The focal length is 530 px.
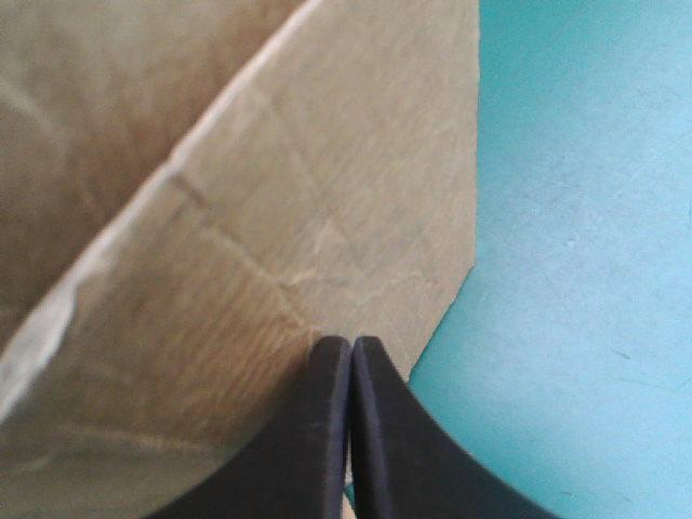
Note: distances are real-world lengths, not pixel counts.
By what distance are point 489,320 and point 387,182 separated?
0.129m

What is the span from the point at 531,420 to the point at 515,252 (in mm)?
67

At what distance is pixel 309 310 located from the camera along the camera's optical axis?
4.30 inches

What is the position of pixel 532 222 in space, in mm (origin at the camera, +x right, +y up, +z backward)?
(81, 5, -231)

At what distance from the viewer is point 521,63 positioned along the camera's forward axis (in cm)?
25.6

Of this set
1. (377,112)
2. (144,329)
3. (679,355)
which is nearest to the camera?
(144,329)

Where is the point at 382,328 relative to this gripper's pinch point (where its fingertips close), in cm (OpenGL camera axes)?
(0.9, 0.5, -2.9)

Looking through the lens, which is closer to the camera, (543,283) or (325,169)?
(325,169)

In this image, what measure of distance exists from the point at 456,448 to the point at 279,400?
4.9cm

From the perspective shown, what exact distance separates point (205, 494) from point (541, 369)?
0.177m

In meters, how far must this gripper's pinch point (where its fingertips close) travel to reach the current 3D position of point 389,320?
0.035

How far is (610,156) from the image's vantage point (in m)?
0.232

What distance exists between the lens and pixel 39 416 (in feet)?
0.217

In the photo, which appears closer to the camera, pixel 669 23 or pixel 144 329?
pixel 144 329

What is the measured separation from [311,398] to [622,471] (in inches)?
6.26

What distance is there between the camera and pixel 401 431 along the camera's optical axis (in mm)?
81

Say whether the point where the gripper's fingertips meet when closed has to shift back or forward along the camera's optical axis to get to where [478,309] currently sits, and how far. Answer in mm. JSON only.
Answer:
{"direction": "forward", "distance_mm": 103}

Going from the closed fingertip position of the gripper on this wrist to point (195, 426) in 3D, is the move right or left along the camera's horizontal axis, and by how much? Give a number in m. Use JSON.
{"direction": "left", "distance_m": 0.027}

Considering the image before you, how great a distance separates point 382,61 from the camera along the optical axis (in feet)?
0.298

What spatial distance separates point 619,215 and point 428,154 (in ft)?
0.448

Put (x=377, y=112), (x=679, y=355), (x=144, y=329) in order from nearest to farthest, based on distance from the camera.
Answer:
1. (x=144, y=329)
2. (x=377, y=112)
3. (x=679, y=355)

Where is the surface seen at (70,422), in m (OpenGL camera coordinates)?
(-0.036, -0.024, -0.070)

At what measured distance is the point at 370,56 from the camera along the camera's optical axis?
0.088 metres

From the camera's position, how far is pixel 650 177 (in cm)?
22.5

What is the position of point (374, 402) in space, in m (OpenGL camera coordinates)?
(0.005, -0.028, -0.089)

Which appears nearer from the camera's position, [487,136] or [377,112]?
[377,112]

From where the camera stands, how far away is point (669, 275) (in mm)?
211
